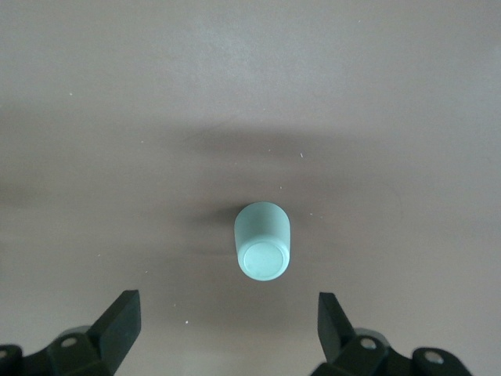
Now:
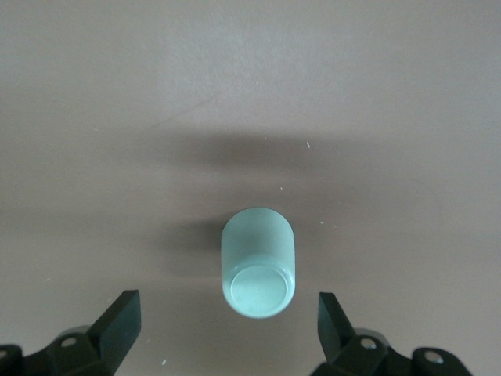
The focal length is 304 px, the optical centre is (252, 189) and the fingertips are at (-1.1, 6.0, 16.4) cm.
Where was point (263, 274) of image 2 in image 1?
[267, 249]
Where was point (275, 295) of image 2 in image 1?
[275, 264]
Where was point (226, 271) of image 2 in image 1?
[239, 246]
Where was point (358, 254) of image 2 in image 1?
[339, 237]
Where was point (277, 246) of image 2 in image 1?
[277, 229]
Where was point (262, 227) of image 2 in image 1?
[266, 216]
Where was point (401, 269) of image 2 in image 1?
[372, 251]
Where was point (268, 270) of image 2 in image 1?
[270, 246]
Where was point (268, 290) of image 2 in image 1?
[271, 260]
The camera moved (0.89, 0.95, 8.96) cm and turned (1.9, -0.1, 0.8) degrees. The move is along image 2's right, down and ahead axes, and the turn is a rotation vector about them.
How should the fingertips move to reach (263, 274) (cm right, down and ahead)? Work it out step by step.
In image 1: (267, 249)
Lens distortion: small
Corrected for the turn = (267, 249) rotated by (-1.9, 0.1, -0.8) degrees = (269, 259)
Disparity in y = 259 - 274 = -15 px
Pixels from centre = 259 - 189 = 70 px
Depth = (focal length · move down - pixels from centre · move ahead) / disparity = (304 · 0.95 - 70 · 8.96) / (-15) = (288.8 - 627.2) / (-15) = -338.4 / (-15) = 22.6 cm
Right of the camera = (x - centre x) · depth / focal length = (263 - 252) · 22.6 / 304 = 0.8 cm
Down from the camera = (y - centre y) · depth / focal length = (274 - 189) · 22.6 / 304 = 6.3 cm
Offset = (right, down, depth) - fingertips = (0.8, 6.3, 22.6) - (-1.1, 6.0, 16.4) = (1.9, 0.3, 6.2) cm
Would closing now pinch that exact spot? no
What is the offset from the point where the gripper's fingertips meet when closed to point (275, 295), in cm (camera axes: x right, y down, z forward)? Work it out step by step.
In image 1: (275, 264)
Lens distortion: small
Corrected for the turn = (275, 264) rotated by (-1.9, 0.1, -0.8) degrees = (277, 274)
Disparity in y = 274 - 295 = -21 px
Pixels from centre = 274 - 189 = 85 px
Depth = (focal length · move down - pixels from centre · move ahead) / disparity = (304 · 0.95 - 85 · 8.96) / (-21) = (288.8 - 761.6) / (-21) = -472.8 / (-21) = 22.5 cm
Right of the camera = (x - centre x) · depth / focal length = (275 - 252) · 22.5 / 304 = 1.7 cm
Down from the camera = (y - centre y) · depth / focal length = (295 - 189) · 22.5 / 304 = 7.8 cm
Offset = (right, down, depth) - fingertips = (1.7, 7.8, 22.5) - (-1.1, 6.0, 16.4) = (2.8, 1.8, 6.1) cm
Would closing now pinch that exact spot? no
